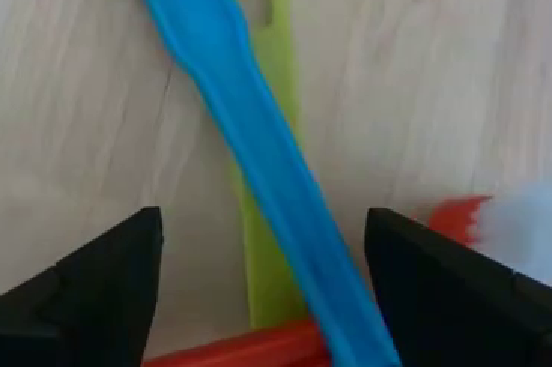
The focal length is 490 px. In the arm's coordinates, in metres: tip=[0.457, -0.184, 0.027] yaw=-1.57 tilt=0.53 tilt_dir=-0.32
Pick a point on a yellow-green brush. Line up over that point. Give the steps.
Yellow-green brush: at (269, 266)
Spot straight below the gripper: (225, 228)
Gap right in the picture ≈ 0.011 m
Gap up in the picture ≈ -0.010 m
Picture right, in the arm's axes = (cos(yaw), sin(yaw)) = (cos(-1.57), sin(-1.57)) = (0.001, -1.000)
Picture up, in the arm's axes = (-sin(yaw), cos(yaw)) = (1.000, 0.001)
Move = gap right · picture right + gap up · picture up = 0.011 · (0.001, -1.000) + (-0.010) · (1.000, 0.001) = (-0.010, -0.011) m
Goal = tip + move = (0.457, -0.184) + (-0.010, -0.011) = (0.447, -0.195) m
Length of the move = √((-0.010)² + (-0.011)²) = 0.015 m
Already lined up (within 0.02 m)? 0.015 < 0.02, so yes
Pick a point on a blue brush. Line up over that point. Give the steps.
Blue brush: at (230, 95)
Spot straight below the gripper: (225, 228)
Gap right in the picture ≈ 0.000 m
Gap up in the picture ≈ 0.035 m
Picture right, in the arm's axes = (cos(yaw), sin(yaw)) = (cos(-1.57), sin(-1.57)) = (0.001, -1.000)
Picture up, in the arm's axes = (-sin(yaw), cos(yaw)) = (1.000, 0.001)
Move = gap right · picture right + gap up · picture up = 0.000 · (0.001, -1.000) + 0.035 · (1.000, 0.001) = (0.035, 0.000) m
Goal = tip + move = (0.457, -0.184) + (0.035, 0.000) = (0.492, -0.184) m
Length of the move = √(0.035² + 0.000²) = 0.035 m
Already lined up (within 0.02 m)? 0.035 ≥ 0.02, so no
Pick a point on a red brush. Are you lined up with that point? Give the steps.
Red brush: at (223, 366)
Spot straight below the gripper: (225, 228)
Gap right in the picture ≈ -0.004 m
Gap up in the picture ≈ -0.031 m
Picture right, in the arm's axes = (cos(yaw), sin(yaw)) = (cos(-1.57), sin(-1.57)) = (0.001, -1.000)
Picture up, in the arm's axes = (-sin(yaw), cos(yaw)) = (1.000, 0.001)
Move = gap right · picture right + gap up · picture up = -0.004 · (0.001, -1.000) + (-0.031) · (1.000, 0.001) = (-0.031, 0.004) m
Goal = tip + move = (0.457, -0.184) + (-0.031, 0.004) = (0.426, -0.180) m
Length of the move = √((-0.031)² + 0.004²) = 0.031 m
Lined up (within 0.02 m)? 0.031 ≥ 0.02, so no
